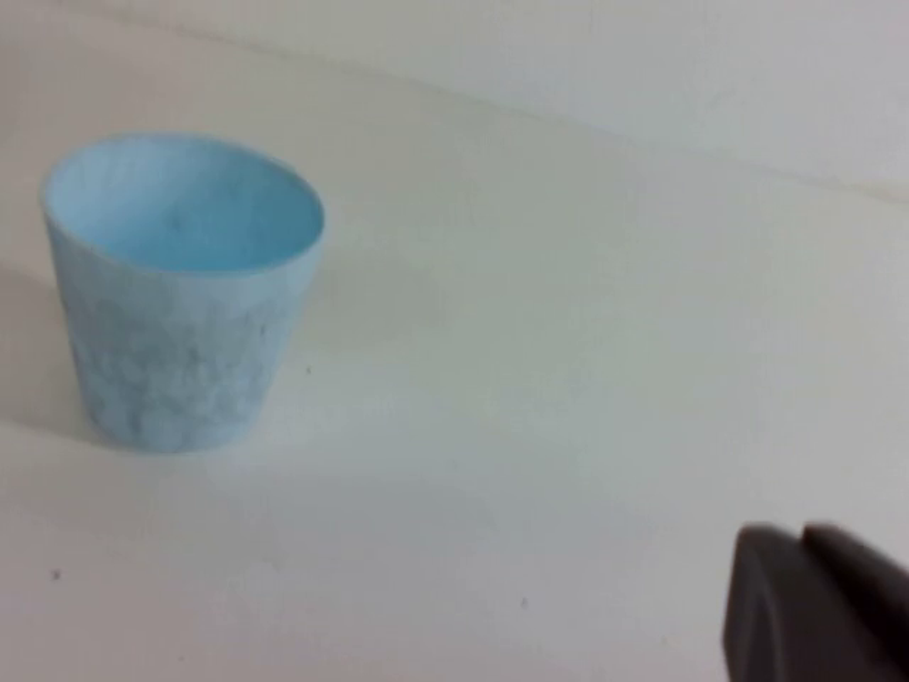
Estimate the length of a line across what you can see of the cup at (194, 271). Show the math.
Actual size ~ 10.1 cm
Edges: (169, 133), (225, 442)
Apparent size = sqrt((225 - 169)**2 + (442 - 133)**2) = 314 px
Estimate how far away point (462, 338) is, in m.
0.375
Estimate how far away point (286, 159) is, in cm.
44.8
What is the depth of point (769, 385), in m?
0.416
